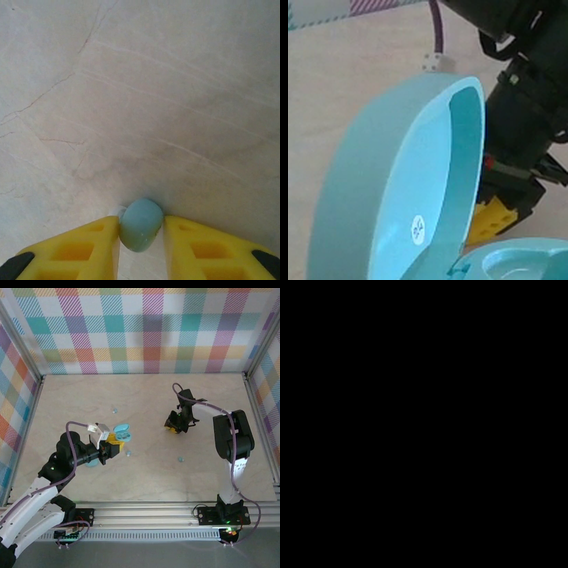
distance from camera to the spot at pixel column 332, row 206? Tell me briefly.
About 78 millimetres.
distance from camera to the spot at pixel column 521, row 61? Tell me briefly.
About 366 millimetres.
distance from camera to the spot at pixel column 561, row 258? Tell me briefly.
About 105 millimetres.
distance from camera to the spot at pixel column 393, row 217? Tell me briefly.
About 103 millimetres.
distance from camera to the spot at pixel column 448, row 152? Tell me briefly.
About 121 millimetres.
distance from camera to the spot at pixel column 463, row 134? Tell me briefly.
About 119 millimetres.
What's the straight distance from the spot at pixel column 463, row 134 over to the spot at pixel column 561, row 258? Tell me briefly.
Roughly 34 millimetres.
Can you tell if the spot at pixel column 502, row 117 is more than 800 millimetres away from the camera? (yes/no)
No.
